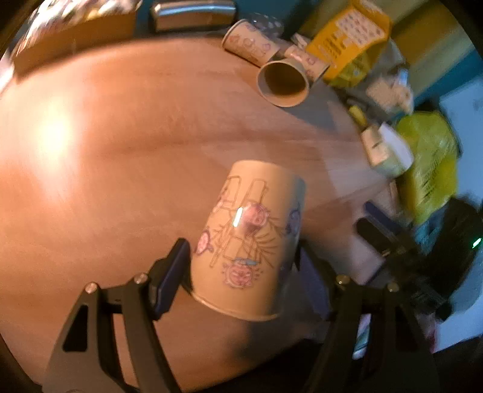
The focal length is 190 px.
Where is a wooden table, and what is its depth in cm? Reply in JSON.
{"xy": [106, 166], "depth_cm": 13.8}
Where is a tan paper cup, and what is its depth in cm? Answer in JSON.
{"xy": [251, 239], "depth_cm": 9.5}
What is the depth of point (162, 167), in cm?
16.2
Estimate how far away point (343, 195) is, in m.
0.256
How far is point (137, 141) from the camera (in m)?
0.157
